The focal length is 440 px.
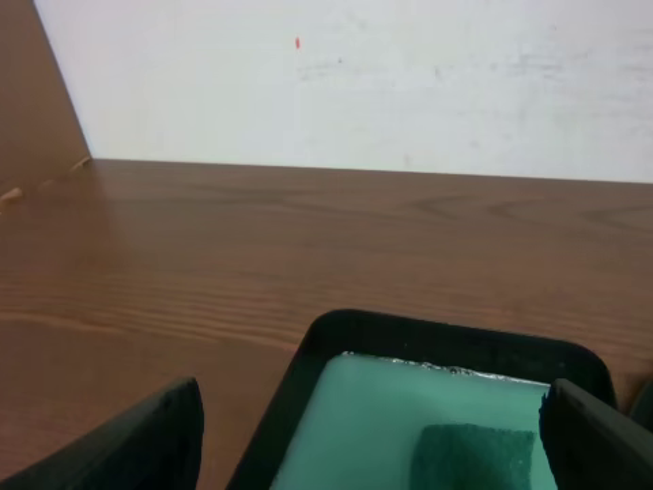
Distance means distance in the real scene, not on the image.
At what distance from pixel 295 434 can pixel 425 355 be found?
0.101 m

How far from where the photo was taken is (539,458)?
0.762ft

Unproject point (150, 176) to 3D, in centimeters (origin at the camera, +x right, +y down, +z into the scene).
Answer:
(-24.7, -9.7, 65.3)

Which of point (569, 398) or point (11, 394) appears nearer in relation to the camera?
point (569, 398)

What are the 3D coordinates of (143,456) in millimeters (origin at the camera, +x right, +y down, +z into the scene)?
(-30, 35, 75)

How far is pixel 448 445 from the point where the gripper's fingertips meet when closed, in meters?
0.163

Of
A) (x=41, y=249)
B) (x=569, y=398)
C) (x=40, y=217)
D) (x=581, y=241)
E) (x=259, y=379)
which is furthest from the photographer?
(x=40, y=217)

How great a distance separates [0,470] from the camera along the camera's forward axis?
27.6 centimetres

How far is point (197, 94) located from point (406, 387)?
1.656ft

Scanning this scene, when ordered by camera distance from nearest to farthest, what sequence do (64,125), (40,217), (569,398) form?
(569,398), (40,217), (64,125)

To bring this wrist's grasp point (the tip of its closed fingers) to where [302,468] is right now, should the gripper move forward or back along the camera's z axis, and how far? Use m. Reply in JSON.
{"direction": "forward", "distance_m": 0.157}

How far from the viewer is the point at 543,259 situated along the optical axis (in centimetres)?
41.0

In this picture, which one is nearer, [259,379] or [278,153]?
[259,379]

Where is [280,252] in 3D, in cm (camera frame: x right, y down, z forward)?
(-4.5, 0.8, 45.7)

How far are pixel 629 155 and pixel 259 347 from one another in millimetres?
504

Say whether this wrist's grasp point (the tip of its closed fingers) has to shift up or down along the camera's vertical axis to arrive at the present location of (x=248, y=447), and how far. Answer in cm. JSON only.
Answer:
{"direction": "down", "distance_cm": 8.3}

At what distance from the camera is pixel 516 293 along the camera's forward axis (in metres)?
0.370

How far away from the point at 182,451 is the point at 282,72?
55.6 centimetres

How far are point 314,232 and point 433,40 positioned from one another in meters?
0.269

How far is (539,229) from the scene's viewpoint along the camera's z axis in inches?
17.97

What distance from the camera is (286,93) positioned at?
23.34 inches

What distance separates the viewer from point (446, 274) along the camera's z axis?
0.404 metres

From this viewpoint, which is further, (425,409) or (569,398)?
(425,409)

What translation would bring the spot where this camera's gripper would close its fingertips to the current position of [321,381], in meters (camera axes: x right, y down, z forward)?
(-0.012, 0.059, 0.208)

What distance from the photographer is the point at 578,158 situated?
53.6 cm

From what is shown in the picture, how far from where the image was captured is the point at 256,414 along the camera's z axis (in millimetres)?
291

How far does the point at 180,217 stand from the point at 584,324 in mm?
441
